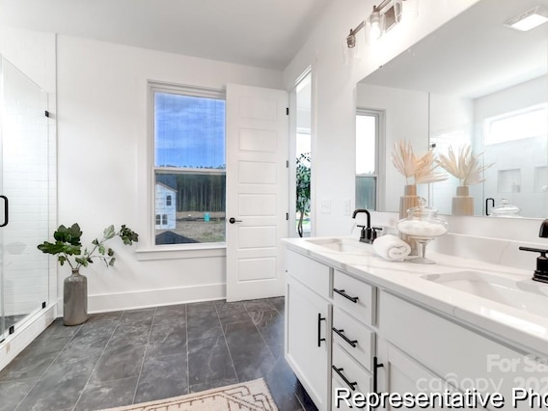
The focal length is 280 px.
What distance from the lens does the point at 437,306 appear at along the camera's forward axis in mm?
664

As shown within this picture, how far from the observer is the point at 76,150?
2.71m

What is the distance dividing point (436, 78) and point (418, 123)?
0.21 m

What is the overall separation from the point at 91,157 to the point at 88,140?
0.56 ft

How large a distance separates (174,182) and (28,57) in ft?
5.53

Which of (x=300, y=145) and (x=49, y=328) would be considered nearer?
(x=49, y=328)

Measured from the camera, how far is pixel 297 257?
4.97ft

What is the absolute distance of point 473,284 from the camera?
3.04 feet

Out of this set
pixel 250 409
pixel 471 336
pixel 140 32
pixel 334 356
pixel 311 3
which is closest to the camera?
pixel 471 336

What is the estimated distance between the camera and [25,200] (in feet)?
7.94

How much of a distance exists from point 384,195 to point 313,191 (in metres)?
0.97

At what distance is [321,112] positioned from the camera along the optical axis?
2391 millimetres

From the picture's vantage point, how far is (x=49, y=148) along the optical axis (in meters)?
2.63

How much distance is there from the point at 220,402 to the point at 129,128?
101 inches

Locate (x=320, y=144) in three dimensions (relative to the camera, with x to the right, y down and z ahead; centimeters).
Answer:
(41, -54, 243)

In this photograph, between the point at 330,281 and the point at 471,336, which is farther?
the point at 330,281

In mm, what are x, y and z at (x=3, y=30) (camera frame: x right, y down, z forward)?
(-2434, -1577, 2529)

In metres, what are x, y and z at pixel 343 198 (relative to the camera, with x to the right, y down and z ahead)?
(0.53, -0.05, 2.09)

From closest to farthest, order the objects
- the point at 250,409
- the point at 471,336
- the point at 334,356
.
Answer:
the point at 471,336 < the point at 334,356 < the point at 250,409

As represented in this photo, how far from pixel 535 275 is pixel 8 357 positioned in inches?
113

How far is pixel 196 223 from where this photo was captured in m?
3.13

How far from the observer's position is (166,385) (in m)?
1.63
